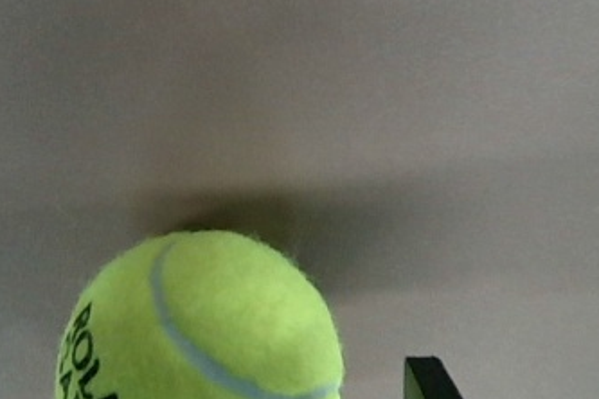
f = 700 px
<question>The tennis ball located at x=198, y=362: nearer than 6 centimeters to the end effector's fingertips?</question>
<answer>yep</answer>
